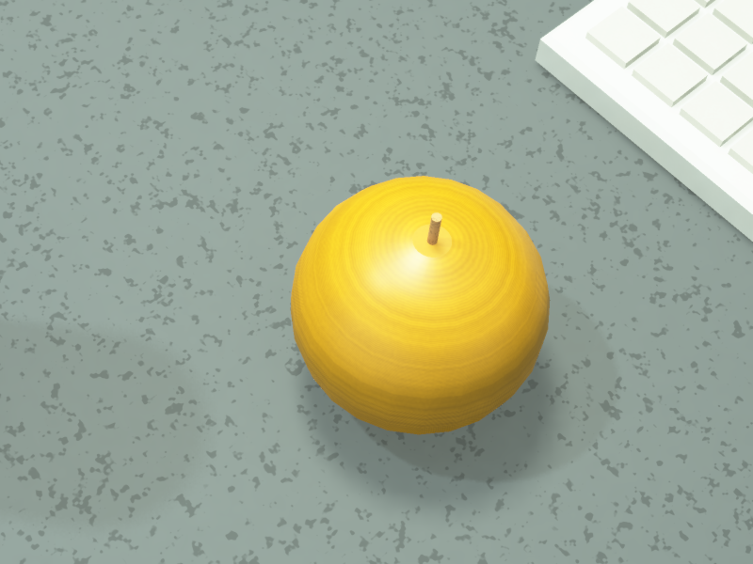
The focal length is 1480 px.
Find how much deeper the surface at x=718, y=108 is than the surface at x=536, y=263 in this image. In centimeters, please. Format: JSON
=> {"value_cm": 7.0}
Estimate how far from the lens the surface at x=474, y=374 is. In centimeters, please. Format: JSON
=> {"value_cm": 35.4}
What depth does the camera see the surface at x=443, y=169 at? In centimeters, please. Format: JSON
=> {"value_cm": 44.0}
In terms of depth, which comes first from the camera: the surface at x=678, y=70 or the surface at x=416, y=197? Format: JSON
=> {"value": "surface at x=416, y=197"}
